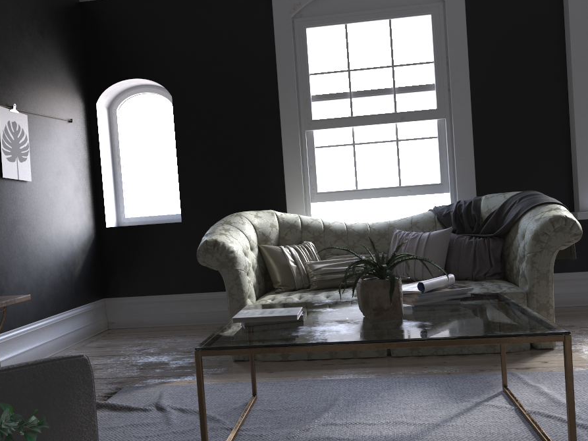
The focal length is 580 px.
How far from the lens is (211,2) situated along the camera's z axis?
19.8 feet

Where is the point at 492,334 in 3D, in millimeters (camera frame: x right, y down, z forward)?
(757, 434, 2222)

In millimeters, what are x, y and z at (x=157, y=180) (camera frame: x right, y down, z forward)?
(-1518, -448, 6477)

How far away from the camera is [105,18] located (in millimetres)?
6158

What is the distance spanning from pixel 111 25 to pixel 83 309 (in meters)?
2.95

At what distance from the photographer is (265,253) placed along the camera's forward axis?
194 inches

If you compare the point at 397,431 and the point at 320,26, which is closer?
the point at 397,431

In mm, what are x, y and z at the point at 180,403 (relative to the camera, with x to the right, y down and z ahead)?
(-672, 1084, 3433)

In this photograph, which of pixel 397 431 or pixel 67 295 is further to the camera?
pixel 67 295

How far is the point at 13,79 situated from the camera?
4866 millimetres

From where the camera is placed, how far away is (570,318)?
5.07m

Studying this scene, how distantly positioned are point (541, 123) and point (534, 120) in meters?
0.07

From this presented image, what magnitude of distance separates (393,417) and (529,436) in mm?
655

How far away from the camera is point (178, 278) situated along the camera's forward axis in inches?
241

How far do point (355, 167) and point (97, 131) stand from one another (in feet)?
9.01

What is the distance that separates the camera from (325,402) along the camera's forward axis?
3.26 metres

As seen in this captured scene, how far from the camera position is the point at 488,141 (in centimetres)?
574

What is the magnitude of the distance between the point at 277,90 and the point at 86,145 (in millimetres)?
2068

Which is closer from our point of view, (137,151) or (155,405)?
(155,405)

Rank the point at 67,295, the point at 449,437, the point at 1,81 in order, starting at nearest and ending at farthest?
the point at 449,437 < the point at 1,81 < the point at 67,295

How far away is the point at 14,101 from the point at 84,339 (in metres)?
2.31

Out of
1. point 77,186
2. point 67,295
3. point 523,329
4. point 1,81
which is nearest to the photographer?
point 523,329

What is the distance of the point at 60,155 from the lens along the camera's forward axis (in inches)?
218
